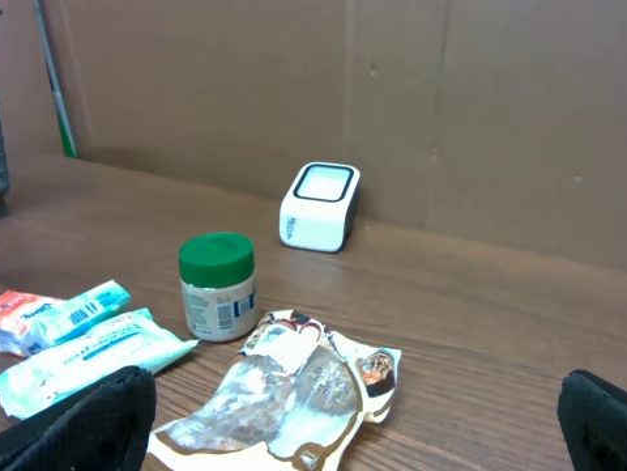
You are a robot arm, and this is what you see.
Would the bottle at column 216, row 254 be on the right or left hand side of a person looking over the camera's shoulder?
Left.
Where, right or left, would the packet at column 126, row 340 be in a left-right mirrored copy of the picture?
Right.
